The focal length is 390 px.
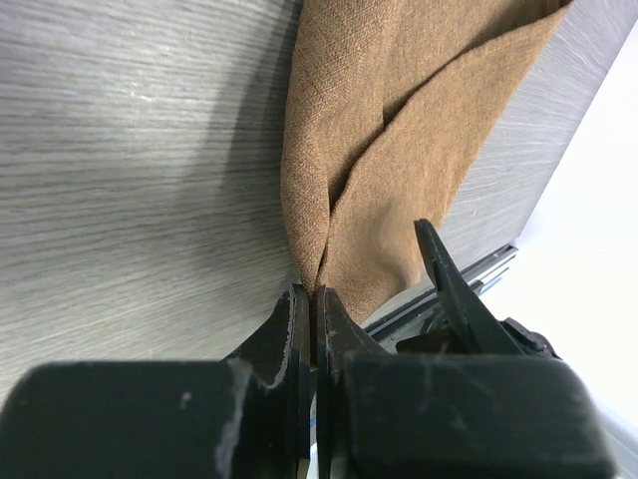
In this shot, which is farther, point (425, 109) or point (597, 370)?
point (597, 370)

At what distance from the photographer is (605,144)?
2.178 ft

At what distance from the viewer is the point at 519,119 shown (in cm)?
40.8

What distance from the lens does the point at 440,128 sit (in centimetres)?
26.6

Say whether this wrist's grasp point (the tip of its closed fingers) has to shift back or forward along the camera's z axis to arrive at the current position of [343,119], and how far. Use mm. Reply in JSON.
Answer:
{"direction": "forward", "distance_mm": 39}

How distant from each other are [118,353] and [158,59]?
11.9cm

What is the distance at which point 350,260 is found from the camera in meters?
0.235

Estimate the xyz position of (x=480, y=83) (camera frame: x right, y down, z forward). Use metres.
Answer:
(0.112, -0.110, 0.270)

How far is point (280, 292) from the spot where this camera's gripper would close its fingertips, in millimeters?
88

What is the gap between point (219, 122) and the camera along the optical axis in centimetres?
14.7

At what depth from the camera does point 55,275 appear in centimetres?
12.9

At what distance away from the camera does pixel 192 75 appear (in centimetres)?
13.0

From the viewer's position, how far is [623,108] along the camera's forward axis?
2.101 ft

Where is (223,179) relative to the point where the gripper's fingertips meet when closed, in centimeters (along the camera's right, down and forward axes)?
(-3.6, -4.4, 1.2)

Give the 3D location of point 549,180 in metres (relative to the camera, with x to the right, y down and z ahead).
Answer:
(0.416, -0.112, 0.703)

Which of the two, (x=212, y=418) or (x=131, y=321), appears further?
(x=131, y=321)

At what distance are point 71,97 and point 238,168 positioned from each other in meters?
0.067

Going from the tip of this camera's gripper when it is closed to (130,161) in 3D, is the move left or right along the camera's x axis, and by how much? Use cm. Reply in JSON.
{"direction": "left", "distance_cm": 6.0}

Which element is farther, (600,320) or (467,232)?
(600,320)

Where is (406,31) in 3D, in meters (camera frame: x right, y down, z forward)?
(0.044, -0.107, 0.197)

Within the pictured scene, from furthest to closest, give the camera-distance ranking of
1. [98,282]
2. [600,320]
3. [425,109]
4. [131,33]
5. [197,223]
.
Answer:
[600,320] > [425,109] > [197,223] > [98,282] > [131,33]

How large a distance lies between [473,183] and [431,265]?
0.203m

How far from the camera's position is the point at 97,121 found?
11.6 cm

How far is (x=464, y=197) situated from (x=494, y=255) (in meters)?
0.339

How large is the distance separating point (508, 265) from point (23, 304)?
0.829 metres

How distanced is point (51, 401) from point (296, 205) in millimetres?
147

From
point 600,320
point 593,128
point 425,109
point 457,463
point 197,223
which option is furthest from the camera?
point 600,320
